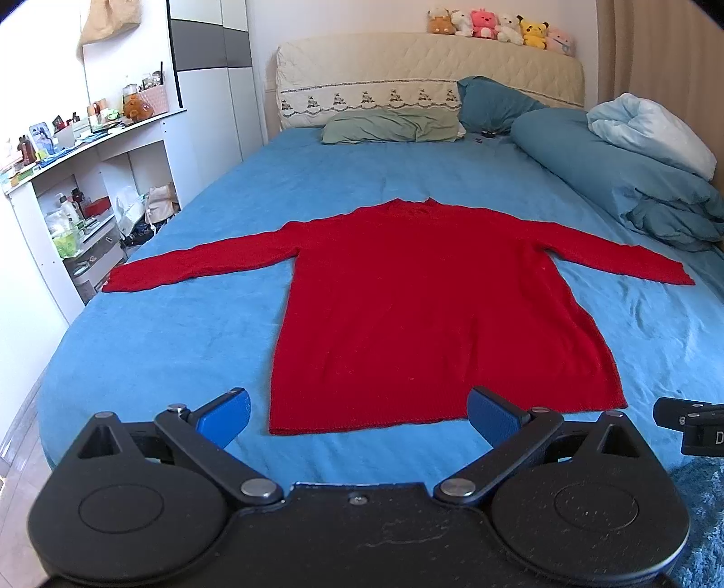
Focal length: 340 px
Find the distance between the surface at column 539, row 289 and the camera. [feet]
1.4 ft

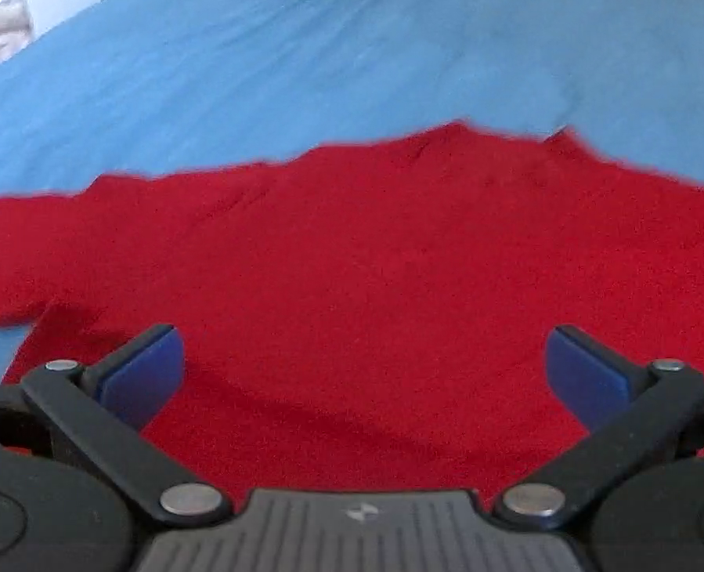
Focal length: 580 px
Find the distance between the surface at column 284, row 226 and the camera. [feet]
1.1 ft

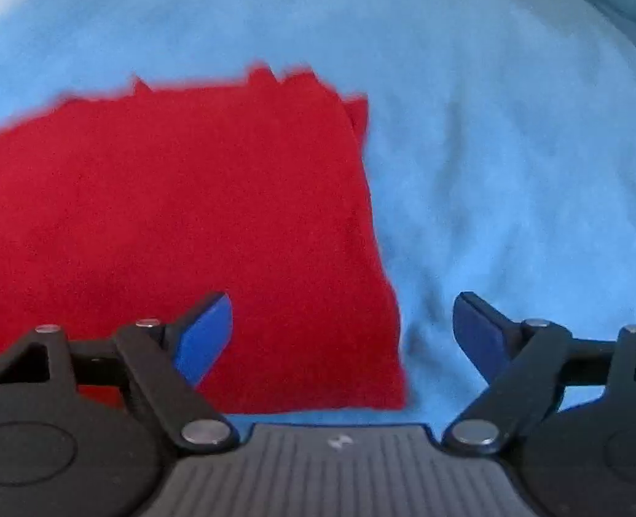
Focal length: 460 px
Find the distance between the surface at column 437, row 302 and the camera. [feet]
0.6 ft

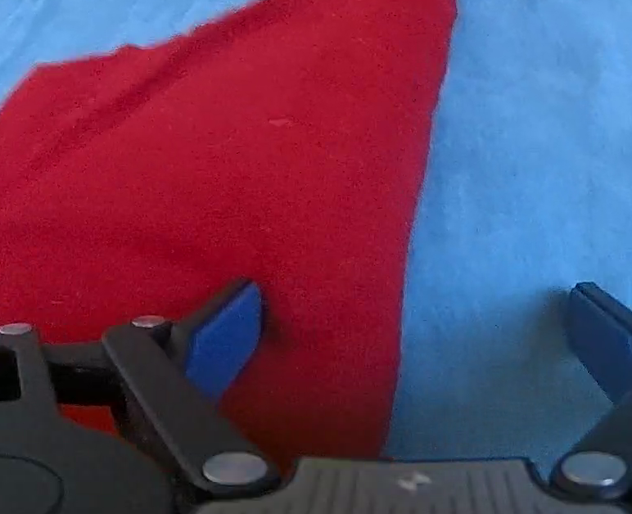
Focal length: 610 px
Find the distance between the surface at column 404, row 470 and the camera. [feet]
0.2 ft

